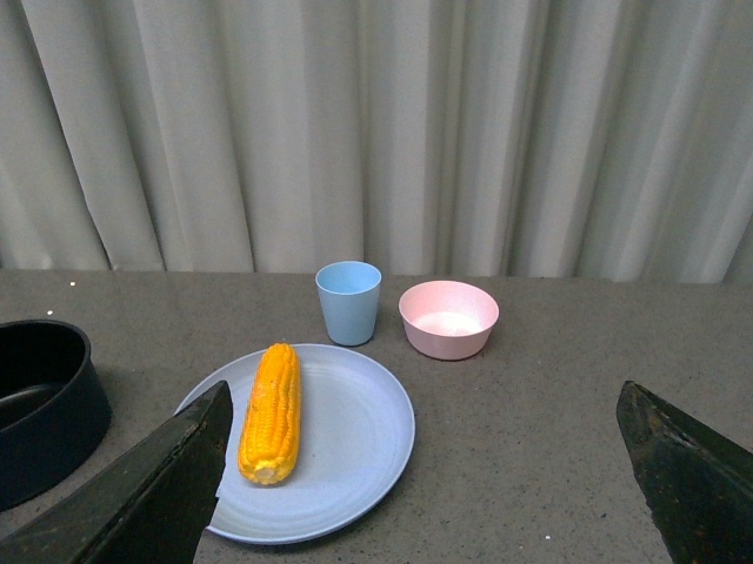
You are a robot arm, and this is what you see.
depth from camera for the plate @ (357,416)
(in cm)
46.2

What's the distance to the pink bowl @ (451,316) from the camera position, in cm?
61.4

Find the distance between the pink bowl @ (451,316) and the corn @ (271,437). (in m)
0.307

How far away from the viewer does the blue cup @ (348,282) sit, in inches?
23.1

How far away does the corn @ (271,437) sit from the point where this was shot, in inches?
15.1

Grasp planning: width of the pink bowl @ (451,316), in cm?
11.3

